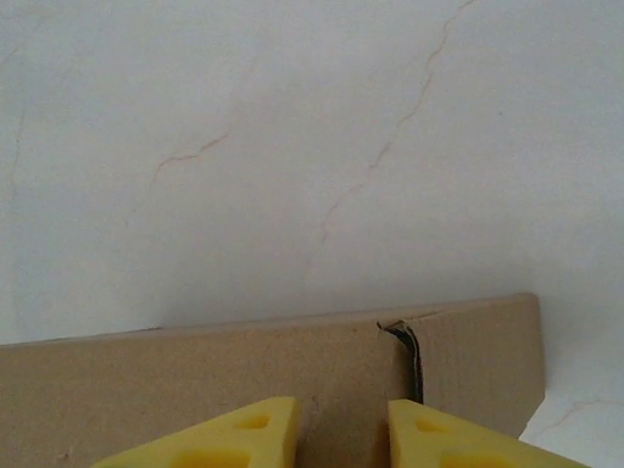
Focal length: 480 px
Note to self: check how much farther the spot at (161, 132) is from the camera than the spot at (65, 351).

221 millimetres

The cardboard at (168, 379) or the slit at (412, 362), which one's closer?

the slit

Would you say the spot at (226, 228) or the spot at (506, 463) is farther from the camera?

the spot at (226, 228)

